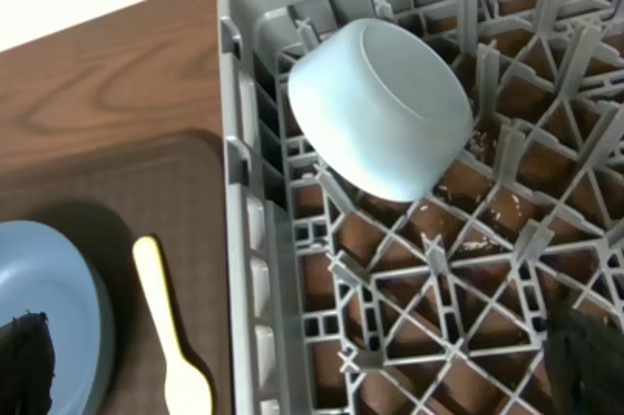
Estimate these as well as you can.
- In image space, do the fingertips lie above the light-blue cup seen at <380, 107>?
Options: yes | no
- no
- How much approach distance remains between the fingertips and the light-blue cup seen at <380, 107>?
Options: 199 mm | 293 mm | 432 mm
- 199 mm
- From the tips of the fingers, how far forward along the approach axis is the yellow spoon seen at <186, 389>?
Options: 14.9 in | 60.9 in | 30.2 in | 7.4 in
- 7.4 in
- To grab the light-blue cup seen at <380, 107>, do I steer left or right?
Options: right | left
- right
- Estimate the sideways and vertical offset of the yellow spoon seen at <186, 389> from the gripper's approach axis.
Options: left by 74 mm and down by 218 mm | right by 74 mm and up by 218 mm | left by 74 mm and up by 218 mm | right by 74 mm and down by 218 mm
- left by 74 mm and down by 218 mm
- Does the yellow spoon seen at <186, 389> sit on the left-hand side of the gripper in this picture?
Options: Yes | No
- Yes
